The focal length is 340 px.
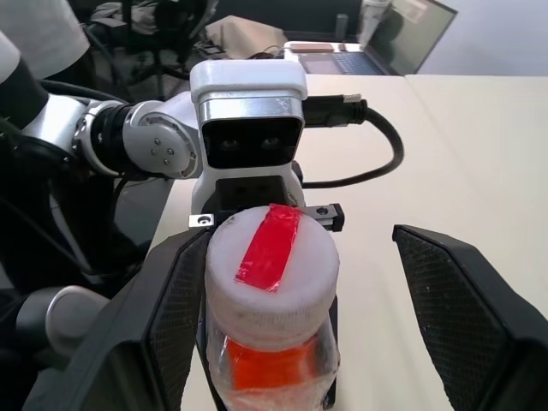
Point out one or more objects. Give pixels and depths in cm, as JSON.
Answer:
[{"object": "cap", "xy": [271, 258], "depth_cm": 9.4}]

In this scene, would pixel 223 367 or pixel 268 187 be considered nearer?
pixel 223 367

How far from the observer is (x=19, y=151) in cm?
27.0

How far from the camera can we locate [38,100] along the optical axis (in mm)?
278

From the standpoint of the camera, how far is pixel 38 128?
0.902 ft

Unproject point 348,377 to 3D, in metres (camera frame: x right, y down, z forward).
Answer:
(0.059, 0.130, 0.255)

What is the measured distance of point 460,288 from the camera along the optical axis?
0.229ft

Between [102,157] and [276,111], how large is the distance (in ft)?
0.706

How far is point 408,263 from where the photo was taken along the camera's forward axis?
95 millimetres

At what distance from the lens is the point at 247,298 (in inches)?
3.32

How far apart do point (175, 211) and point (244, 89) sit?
29.0 centimetres

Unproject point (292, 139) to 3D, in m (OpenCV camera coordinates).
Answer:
(0.009, -0.028, 0.144)

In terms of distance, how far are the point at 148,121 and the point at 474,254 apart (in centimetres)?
23.7

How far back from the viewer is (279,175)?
0.170 m

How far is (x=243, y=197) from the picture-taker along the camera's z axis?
16.1cm

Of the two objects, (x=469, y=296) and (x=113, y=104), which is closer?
(x=469, y=296)

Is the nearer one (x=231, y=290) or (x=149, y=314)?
(x=149, y=314)

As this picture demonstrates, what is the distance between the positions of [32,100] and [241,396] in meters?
0.291
